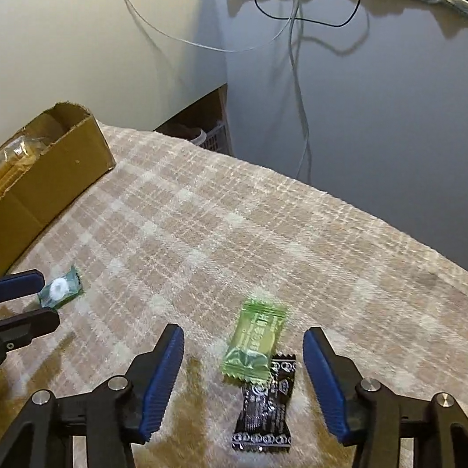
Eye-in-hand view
Which way the black snack packet at pixel [262, 428] moves to reach the plaid cloth at pixel [186, 230], left or right in the image: left.
the on-screen vertical direction for getting the black snack packet at pixel [262, 428] to the plaid cloth at pixel [186, 230] is up
the black snack packet at pixel [262, 428] is the destination; in depth from the camera, the plaid cloth at pixel [186, 230] goes closer
Vertical direction in the photo, the small green wrapper at pixel [247, 359] to the plaid cloth at pixel [186, 230]: up.
